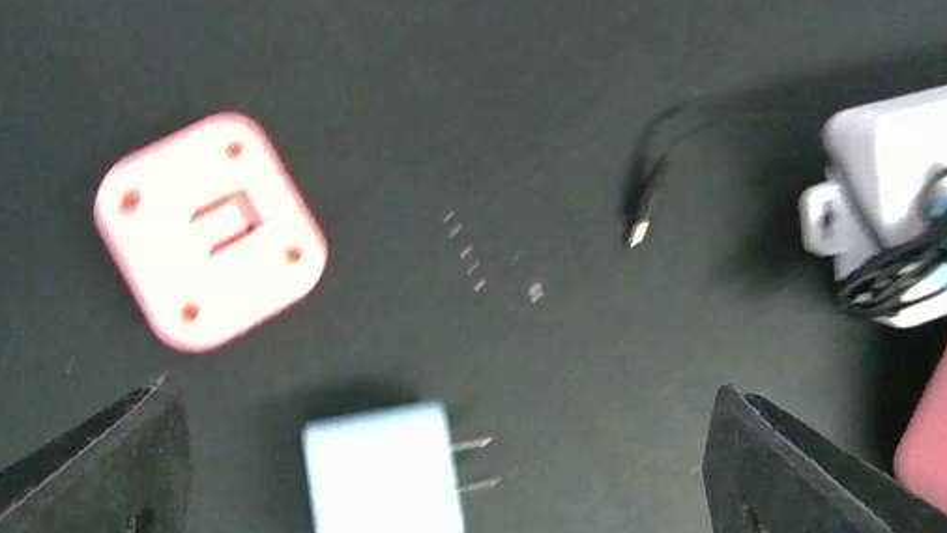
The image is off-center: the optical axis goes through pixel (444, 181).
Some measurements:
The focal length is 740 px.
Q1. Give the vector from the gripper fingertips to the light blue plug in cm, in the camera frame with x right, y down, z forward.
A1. -1.8, 5.6, 11.7

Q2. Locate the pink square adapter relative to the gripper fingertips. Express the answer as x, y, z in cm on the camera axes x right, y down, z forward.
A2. -7.4, -1.9, 13.6

